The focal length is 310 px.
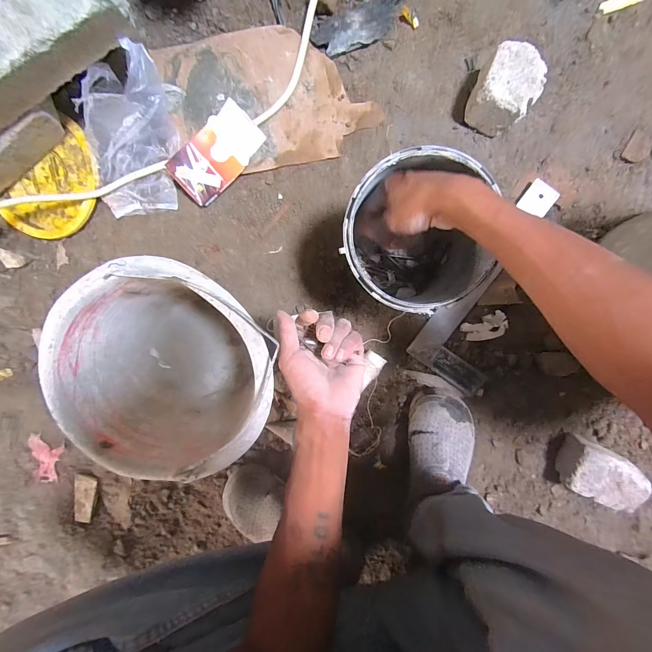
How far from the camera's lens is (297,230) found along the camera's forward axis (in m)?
0.478

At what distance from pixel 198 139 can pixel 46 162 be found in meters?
0.263

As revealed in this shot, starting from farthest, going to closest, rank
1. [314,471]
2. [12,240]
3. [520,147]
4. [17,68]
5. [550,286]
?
[12,240]
[520,147]
[17,68]
[314,471]
[550,286]

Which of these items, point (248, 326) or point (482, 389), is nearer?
point (248, 326)

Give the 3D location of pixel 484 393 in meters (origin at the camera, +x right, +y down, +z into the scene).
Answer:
(0.250, 0.106, 0.495)

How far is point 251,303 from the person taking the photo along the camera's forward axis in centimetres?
49.9

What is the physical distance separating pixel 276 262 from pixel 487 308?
332mm

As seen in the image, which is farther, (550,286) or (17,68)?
(17,68)

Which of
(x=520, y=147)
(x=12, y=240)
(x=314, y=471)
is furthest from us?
(x=12, y=240)

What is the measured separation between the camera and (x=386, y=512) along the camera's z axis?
0.567 meters

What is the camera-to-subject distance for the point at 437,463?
459 mm

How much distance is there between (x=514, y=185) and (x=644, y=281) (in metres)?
0.325

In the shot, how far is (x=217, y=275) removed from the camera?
49.9 centimetres

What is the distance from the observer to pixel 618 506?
0.479 m

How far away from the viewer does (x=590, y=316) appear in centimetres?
21.4

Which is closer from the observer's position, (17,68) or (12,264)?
(17,68)

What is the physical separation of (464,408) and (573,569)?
0.282 meters

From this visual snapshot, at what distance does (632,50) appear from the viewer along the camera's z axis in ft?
1.449

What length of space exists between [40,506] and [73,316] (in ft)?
1.477

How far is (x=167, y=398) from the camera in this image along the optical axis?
1.574 ft

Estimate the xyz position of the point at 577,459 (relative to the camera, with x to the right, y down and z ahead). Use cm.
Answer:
(37.6, 19.9, 47.0)

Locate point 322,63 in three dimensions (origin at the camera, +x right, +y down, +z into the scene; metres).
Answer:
(-0.006, -0.383, 0.458)

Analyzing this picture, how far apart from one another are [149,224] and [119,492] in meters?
0.461
